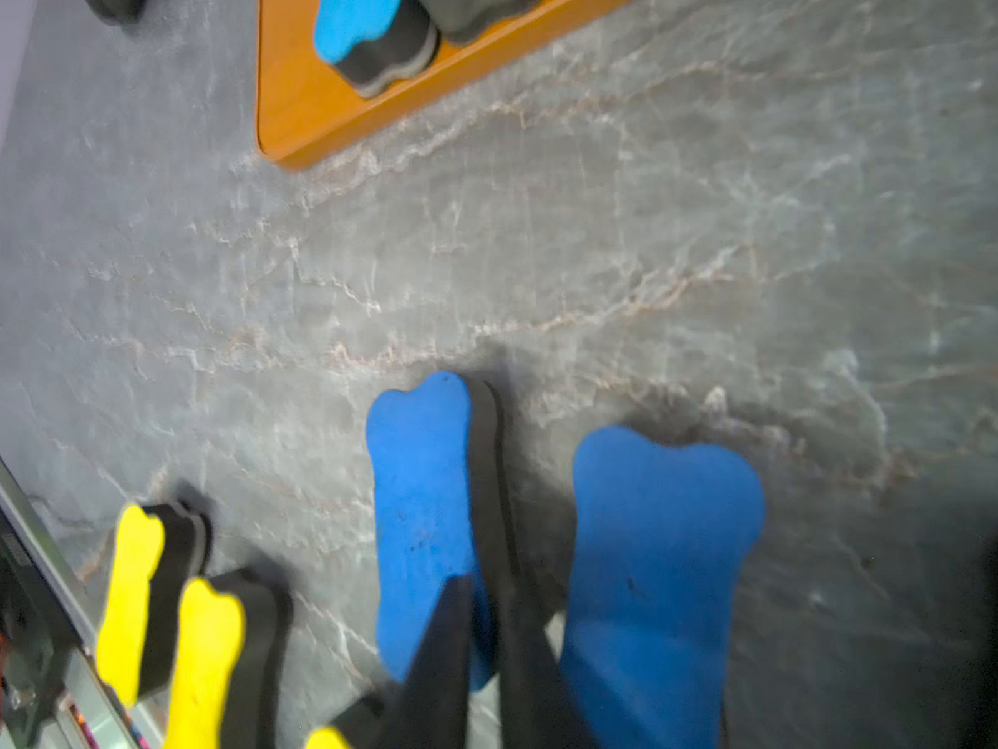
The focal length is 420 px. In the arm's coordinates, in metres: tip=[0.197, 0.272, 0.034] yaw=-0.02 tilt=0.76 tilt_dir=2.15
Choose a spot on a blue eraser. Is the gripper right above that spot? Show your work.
Blue eraser: pixel (423, 506)
Where the gripper would land: (481, 604)
Error right in the image ≈ -0.016 m
Error up in the image ≈ 0.019 m
Image right, in the arm's axes = (cos(yaw), sin(yaw)) = (cos(-0.02), sin(-0.02)) = (1.000, -0.020)
Image up, in the arm's axes = (-sin(yaw), cos(yaw)) = (0.020, 1.000)
Move = error right × image right + error up × image up = -0.016 × (1.000, -0.020) + 0.019 × (0.020, 1.000) = (-0.016, 0.019) m
New position = tip + move = (0.197, 0.272) + (-0.016, 0.019) = (0.181, 0.291) m
Distance to move = √((-0.016)² + 0.019²) = 0.025 m
Lined up (within 0.02 m)? 0.025 ≥ 0.02, so no
